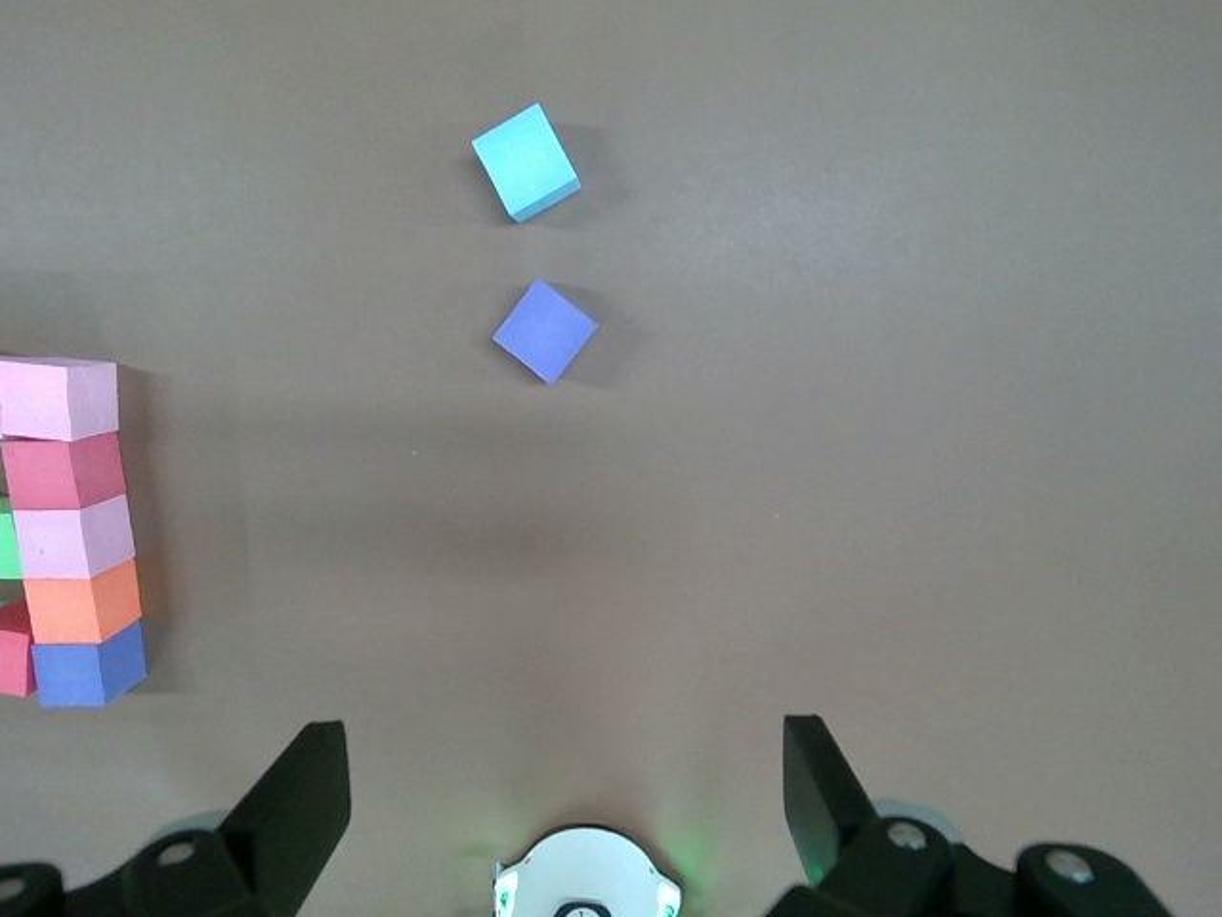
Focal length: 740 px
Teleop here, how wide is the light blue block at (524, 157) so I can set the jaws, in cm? Best guess: 5.7 cm.
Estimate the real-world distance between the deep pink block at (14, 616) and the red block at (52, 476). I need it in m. 0.166 m or so.
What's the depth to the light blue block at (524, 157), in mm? Looks like 555 mm.
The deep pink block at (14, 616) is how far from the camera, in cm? The deep pink block at (14, 616) sits about 67.5 cm away.
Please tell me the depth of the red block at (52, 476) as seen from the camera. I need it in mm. About 613 mm from the camera.
